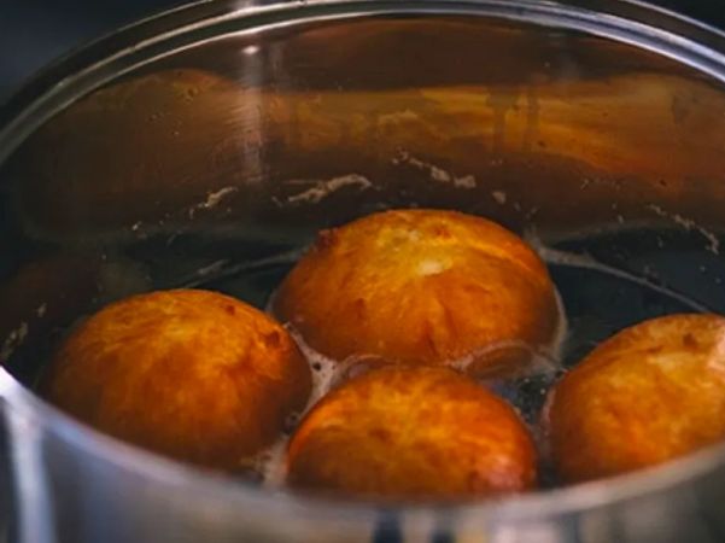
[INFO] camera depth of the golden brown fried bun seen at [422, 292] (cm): 56.0
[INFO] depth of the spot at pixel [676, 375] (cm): 51.9
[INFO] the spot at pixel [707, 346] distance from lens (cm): 53.1
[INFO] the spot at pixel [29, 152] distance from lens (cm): 54.8
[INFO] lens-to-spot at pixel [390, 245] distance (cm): 57.5
